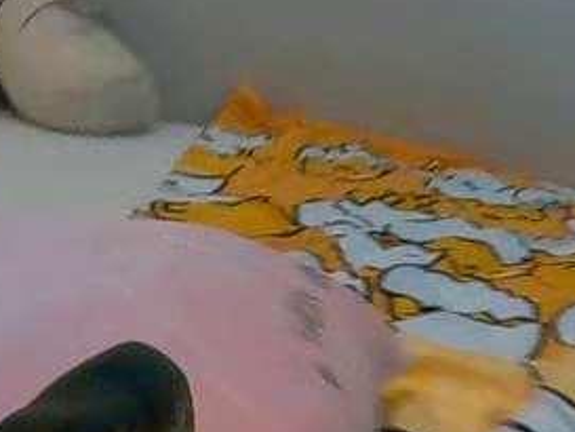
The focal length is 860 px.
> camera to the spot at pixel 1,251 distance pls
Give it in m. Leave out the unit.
0.321
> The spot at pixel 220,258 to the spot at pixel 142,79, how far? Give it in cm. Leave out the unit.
84.2
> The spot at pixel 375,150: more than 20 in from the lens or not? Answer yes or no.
Yes.
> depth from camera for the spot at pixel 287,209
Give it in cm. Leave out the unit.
88.8
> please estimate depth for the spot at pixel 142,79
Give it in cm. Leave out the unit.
114.8
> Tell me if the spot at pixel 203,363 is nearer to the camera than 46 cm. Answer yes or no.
Yes.
